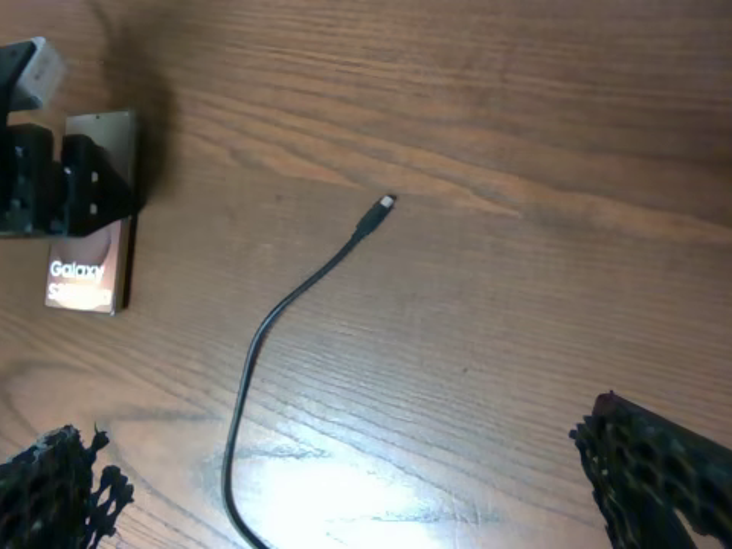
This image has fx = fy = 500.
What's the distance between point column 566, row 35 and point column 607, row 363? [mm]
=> Looks like 201 mm.
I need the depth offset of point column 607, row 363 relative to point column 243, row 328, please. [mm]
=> That's about -49 mm.
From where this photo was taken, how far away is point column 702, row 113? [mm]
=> Somewhere near 298 mm.
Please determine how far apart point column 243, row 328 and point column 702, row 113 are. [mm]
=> approx 311 mm
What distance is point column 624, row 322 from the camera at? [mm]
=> I'd estimate 297 mm.
